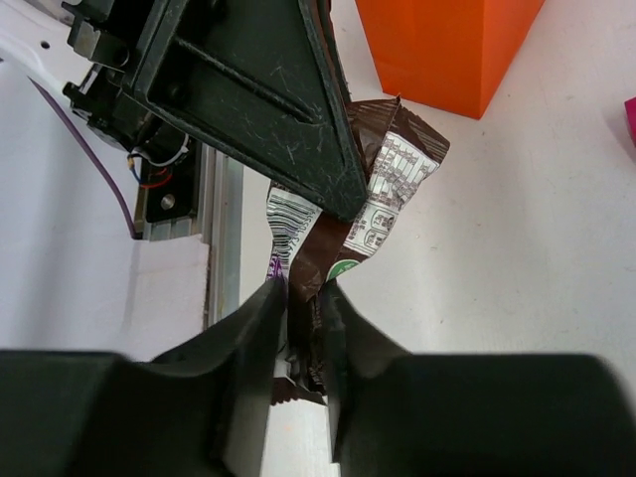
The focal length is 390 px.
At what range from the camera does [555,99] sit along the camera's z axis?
0.365m

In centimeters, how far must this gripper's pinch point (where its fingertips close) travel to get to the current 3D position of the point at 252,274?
27.3

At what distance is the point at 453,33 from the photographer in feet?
0.974

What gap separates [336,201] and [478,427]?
0.106 metres

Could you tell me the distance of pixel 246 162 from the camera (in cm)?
13.0

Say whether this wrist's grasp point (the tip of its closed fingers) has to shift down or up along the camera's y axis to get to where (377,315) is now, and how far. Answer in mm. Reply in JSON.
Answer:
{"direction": "down", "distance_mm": 49}

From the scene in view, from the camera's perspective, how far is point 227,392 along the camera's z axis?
2.98 inches

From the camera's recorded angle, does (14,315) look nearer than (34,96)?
Yes

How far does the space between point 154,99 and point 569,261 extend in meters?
0.332

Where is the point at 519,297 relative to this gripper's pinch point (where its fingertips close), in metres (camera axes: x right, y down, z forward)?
(0.175, 0.028, 0.175)

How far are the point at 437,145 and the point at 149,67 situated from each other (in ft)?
0.320

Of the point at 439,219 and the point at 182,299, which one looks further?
the point at 182,299

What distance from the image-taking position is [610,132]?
340 mm

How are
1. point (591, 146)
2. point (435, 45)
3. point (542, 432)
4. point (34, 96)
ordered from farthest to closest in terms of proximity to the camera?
point (34, 96), point (591, 146), point (435, 45), point (542, 432)

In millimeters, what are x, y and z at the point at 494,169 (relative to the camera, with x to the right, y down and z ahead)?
(166, -71, 364)

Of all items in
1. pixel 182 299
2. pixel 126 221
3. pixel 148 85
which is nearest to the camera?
pixel 148 85

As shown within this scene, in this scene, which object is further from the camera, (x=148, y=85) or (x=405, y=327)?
(x=405, y=327)

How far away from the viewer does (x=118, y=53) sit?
11.8 cm

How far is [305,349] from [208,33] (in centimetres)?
11.1

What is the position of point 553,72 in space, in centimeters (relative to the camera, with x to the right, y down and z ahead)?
(22.8, -16.8, 37.4)

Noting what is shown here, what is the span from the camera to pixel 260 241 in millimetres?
424

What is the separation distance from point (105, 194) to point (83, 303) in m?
0.153

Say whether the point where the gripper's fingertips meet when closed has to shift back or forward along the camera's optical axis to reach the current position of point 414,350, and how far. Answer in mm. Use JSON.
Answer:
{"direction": "forward", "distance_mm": 190}

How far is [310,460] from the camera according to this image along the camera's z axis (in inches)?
13.33

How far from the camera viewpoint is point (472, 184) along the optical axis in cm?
36.7

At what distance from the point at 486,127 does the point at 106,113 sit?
372 mm

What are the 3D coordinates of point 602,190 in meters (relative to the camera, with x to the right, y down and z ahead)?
(0.243, -0.046, 0.328)
